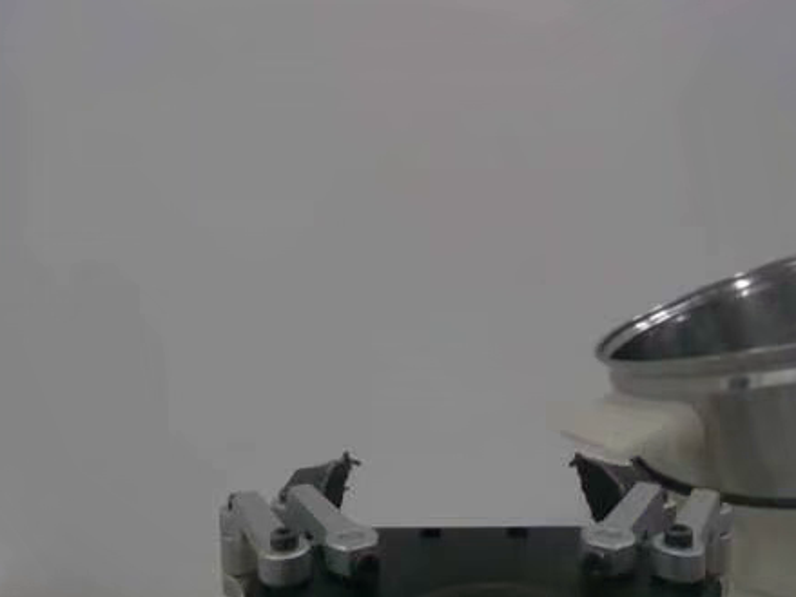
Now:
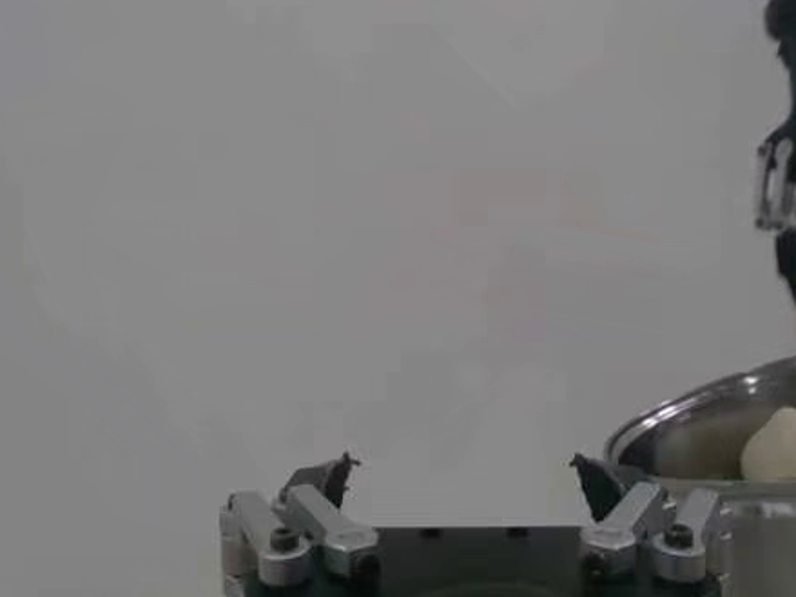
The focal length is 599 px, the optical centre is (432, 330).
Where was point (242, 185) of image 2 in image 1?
[228, 110]
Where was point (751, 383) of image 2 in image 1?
[742, 287]
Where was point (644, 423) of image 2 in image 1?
[637, 326]
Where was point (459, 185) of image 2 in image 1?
[450, 104]
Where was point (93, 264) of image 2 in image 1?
[83, 195]
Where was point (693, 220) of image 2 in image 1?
[688, 133]
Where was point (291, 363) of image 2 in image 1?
[287, 289]
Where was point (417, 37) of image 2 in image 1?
out of view
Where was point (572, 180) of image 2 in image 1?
[564, 95]
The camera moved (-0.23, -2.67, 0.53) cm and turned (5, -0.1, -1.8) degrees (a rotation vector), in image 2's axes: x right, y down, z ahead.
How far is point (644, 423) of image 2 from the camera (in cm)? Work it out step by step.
In image 1: (637, 326)
Lens distortion: small
Without the rotation = (637, 326) rotated by (-5, 0.1, 1.8) degrees = (638, 385)
Disparity in y = 385 - 423 = -38 px
Pixels from centre = 385 - 330 = 55 px
Depth = (focal length · move down - pixels from centre · move ahead) / disparity = (599 · (-2.67) - 55 · 0.53) / (-38) = (-1599.33 - 29.15) / (-38) = -1628.48 / (-38) = 42.9 cm
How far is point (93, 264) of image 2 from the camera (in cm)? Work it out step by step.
In image 1: (83, 195)
Lens distortion: small
Without the rotation = (83, 195) rotated by (-5, 0.1, 1.8) degrees = (94, 238)
Disparity in y = 238 - 264 = -26 px
Pixels from centre = 238 - 330 = -92 px
Depth = (focal length · move down - pixels from centre · move ahead) / disparity = (599 · (-2.67) - (-92) · 0.53) / (-26) = (-1599.33 - (-48.76)) / (-26) = -1550.57 / (-26) = 59.6 cm
